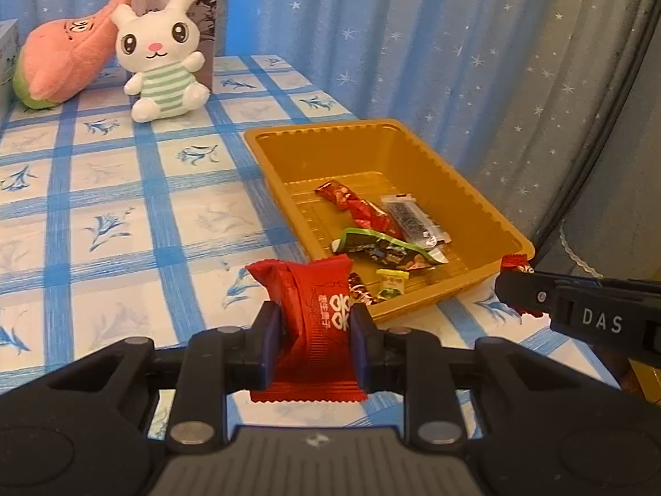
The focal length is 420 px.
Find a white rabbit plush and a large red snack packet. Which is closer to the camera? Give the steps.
White rabbit plush: pixel (156, 43), depth ≈ 52.8 cm
Large red snack packet: pixel (313, 294), depth ≈ 15.0 cm
Depths: 15.0 < 52.8
Closer to the camera: large red snack packet
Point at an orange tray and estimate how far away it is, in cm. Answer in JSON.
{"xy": [379, 158], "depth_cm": 56.2}
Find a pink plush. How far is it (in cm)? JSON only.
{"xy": [61, 56], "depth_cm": 53.2}
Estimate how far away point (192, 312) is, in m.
0.351
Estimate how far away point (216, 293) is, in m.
0.373
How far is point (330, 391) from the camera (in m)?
0.143
